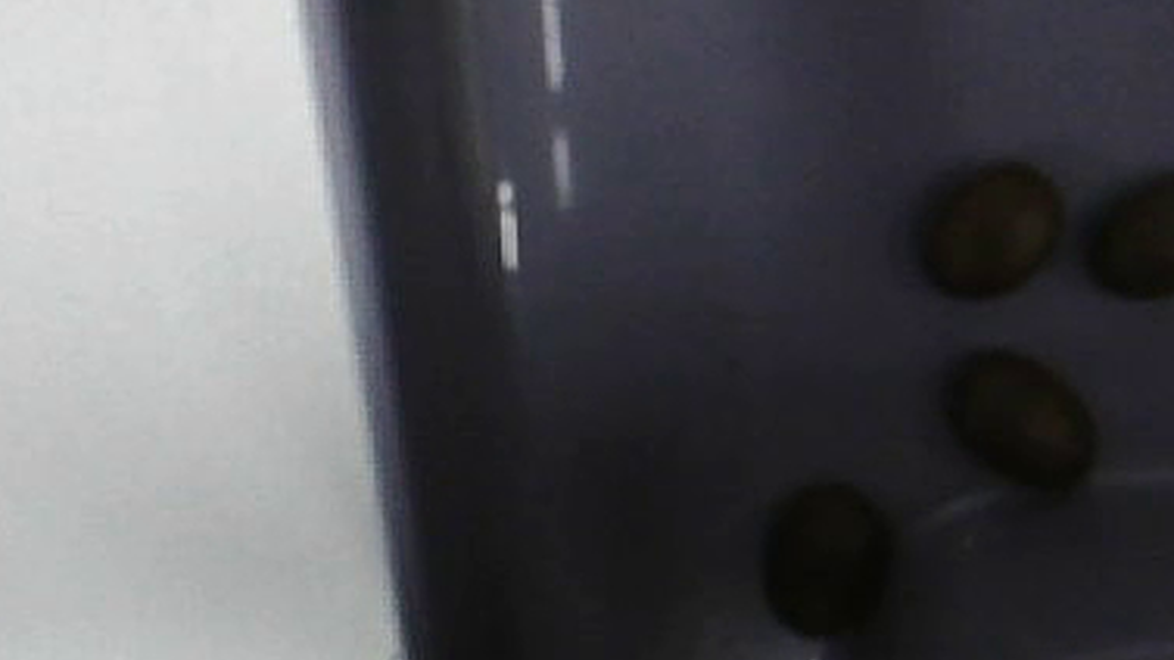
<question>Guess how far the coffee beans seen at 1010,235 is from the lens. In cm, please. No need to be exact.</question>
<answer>11</answer>
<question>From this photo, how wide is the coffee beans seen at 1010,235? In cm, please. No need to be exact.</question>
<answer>1</answer>
